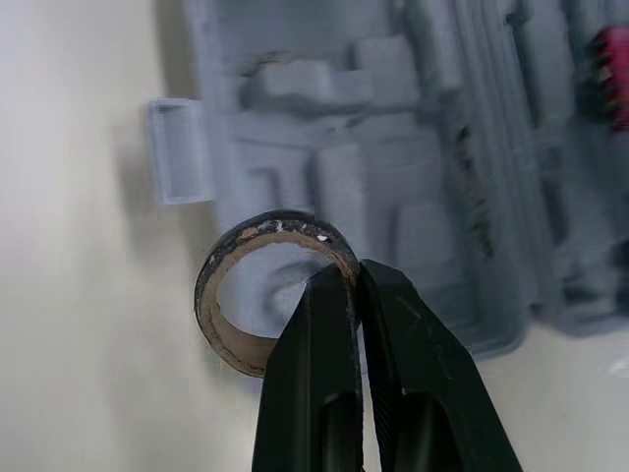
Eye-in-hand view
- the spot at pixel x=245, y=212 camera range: 16 cm
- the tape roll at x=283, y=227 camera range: 8 cm
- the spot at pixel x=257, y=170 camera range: 16 cm
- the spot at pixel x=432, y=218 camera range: 17 cm
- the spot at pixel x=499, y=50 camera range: 18 cm
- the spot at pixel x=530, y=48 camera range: 18 cm
